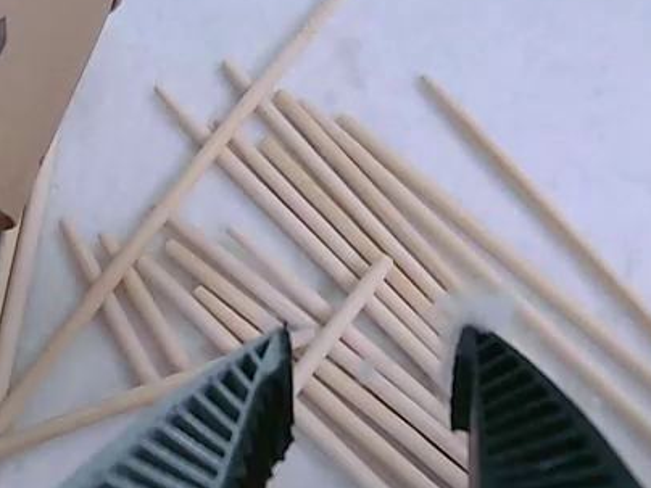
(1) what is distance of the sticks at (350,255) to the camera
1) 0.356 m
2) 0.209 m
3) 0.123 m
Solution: 2)
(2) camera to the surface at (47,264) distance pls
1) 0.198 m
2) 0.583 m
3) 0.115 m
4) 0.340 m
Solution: 1)
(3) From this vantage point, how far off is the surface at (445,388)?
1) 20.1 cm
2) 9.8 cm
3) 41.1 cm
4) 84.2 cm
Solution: 1)
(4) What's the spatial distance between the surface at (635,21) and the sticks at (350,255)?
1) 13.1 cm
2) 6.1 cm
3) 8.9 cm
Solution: 1)
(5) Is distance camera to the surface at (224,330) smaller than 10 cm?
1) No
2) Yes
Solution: 1)
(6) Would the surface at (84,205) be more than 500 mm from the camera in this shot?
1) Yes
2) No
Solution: 2)
